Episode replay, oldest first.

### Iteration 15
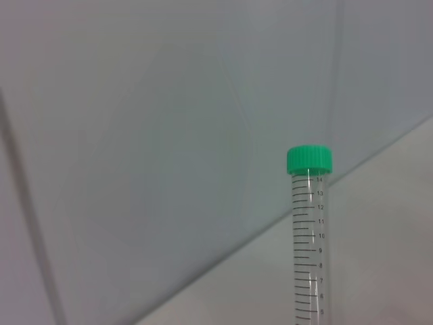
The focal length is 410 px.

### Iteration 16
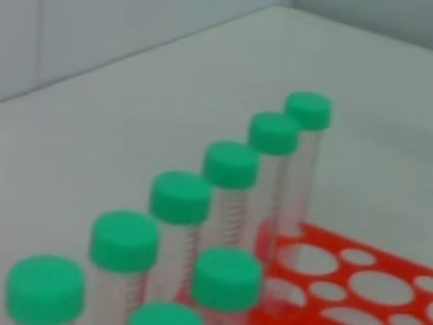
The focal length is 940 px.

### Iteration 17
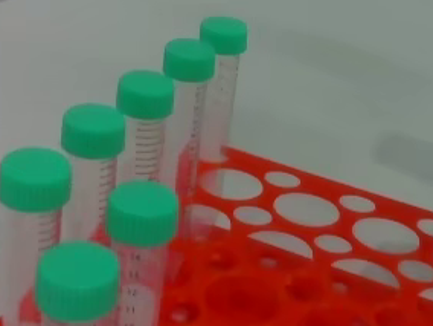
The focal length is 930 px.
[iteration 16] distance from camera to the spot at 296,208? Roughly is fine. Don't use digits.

forty-one centimetres

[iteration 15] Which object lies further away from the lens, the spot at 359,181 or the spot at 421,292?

the spot at 359,181

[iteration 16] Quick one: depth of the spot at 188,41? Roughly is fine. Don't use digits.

eighty-three centimetres

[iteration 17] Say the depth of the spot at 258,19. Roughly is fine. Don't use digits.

seventy-five centimetres

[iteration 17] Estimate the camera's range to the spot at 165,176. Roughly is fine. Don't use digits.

thirty-eight centimetres

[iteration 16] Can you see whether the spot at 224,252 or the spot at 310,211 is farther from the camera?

the spot at 310,211

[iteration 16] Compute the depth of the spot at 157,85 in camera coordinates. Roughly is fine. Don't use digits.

seventy-three centimetres

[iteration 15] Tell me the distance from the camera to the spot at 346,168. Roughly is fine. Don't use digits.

sixty-five centimetres

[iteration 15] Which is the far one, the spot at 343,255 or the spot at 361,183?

the spot at 361,183

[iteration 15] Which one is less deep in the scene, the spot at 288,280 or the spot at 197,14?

the spot at 197,14

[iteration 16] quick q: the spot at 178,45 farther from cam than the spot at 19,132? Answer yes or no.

yes

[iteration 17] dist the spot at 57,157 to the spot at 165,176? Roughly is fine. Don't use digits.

nine centimetres

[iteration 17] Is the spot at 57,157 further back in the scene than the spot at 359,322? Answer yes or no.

no

